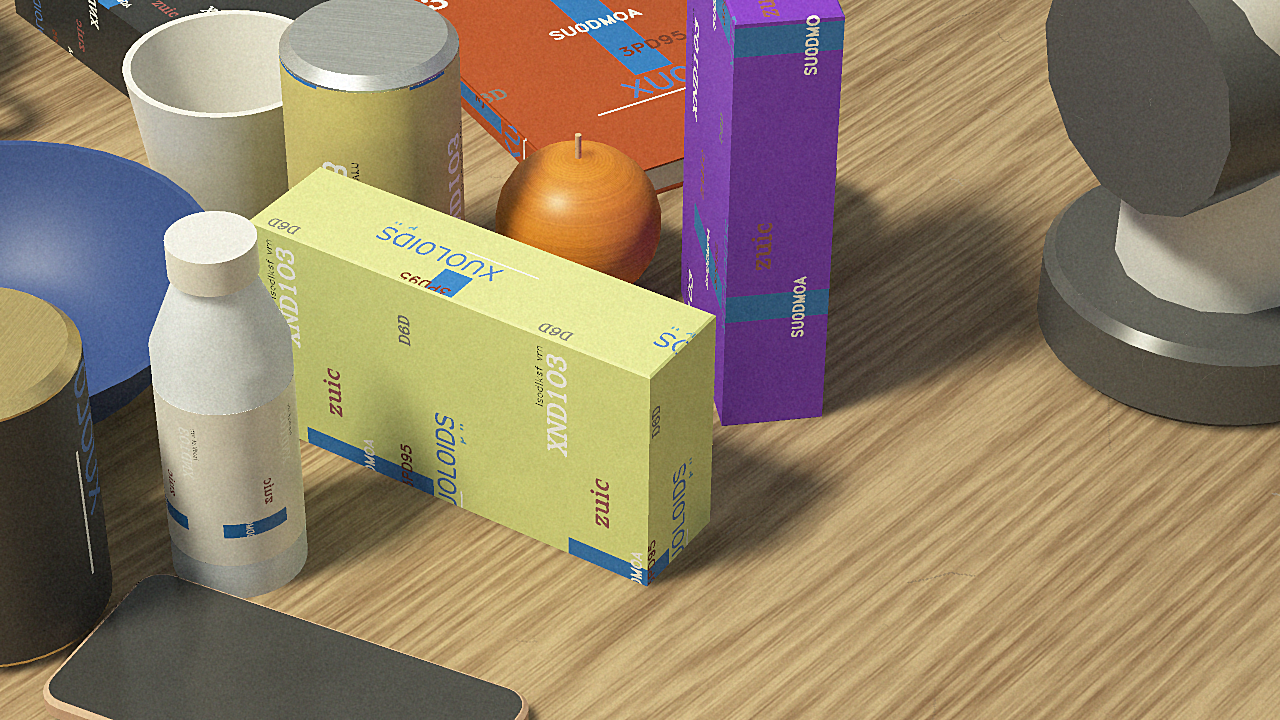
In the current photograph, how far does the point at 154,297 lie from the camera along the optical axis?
1.137 meters

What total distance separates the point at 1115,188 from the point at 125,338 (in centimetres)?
37.5

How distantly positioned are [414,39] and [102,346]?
17.1 centimetres

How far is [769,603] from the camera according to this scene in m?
1.029

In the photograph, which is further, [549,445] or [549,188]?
[549,188]

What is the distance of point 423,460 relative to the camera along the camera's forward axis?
1065 millimetres

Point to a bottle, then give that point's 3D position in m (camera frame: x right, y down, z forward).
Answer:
(227, 412), at (-0.135, 0.017, 0.980)

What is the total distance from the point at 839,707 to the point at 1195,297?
0.751 ft

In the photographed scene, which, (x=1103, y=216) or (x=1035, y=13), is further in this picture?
(x=1035, y=13)

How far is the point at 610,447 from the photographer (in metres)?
1.007

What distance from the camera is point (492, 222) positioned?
121.2cm

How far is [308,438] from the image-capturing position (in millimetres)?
1095

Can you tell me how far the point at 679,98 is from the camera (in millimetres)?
1262

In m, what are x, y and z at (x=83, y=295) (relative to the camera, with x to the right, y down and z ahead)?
(-0.215, -0.025, 1.156)

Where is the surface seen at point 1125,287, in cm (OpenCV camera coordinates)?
(18.2, -2.7, 112.0)

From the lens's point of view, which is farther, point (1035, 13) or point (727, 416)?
point (1035, 13)

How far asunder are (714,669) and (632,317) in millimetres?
121

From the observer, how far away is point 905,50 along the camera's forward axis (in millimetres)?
1323
